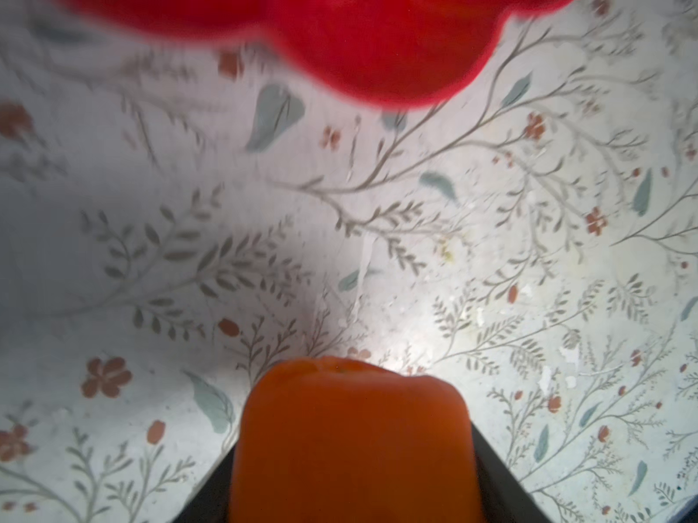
distance camera to the spot at (35, 409) (mm)	114
true distance the spot at (105, 127) to the spot at (50, 438) (mm)	113
depth to the spot at (105, 127) (mm)	115
distance camera to the spot at (50, 438) (mm)	116
lens-to-spot at (536, 454) distance (mm)	188
